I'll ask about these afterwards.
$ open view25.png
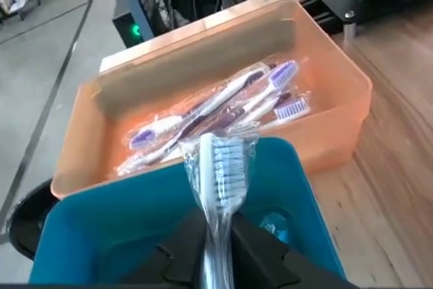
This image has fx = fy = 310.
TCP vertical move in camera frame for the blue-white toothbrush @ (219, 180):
up
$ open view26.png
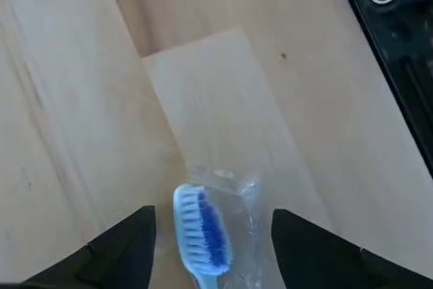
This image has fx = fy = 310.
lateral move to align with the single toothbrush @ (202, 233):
0.5 cm to the left
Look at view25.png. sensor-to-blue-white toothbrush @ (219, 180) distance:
10.7 cm
